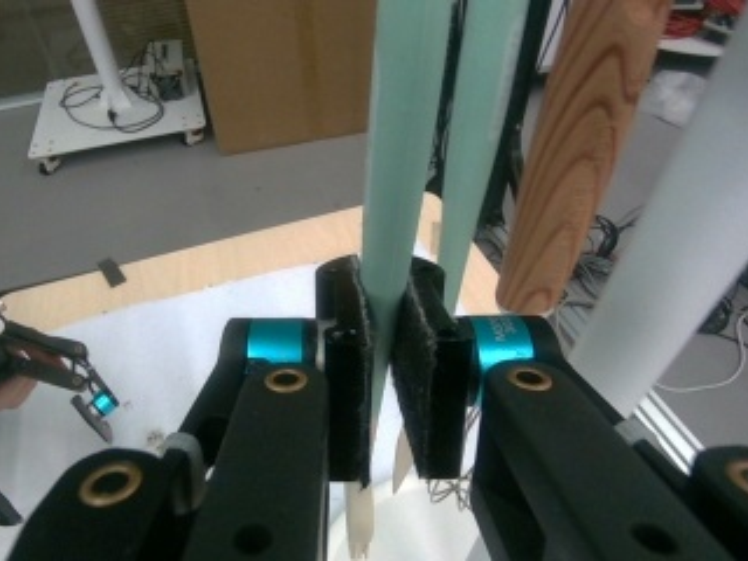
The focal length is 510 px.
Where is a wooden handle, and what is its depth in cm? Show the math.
Location: (576, 150)
Endpoints: (533, 137), (613, 163)
Size in pixels = √((613 − 533)² + (163 − 137)²) = 84 px
Physical size ≈ 2.0 cm
Depth = focal length × physical size ÷ size in pixels = 510 × 2.0 ÷ 84 = 12.1 cm
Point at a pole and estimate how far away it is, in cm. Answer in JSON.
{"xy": [716, 199], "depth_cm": 8.1}
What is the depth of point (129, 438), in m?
0.469
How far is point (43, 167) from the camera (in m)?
1.913
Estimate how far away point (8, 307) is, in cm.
61.6
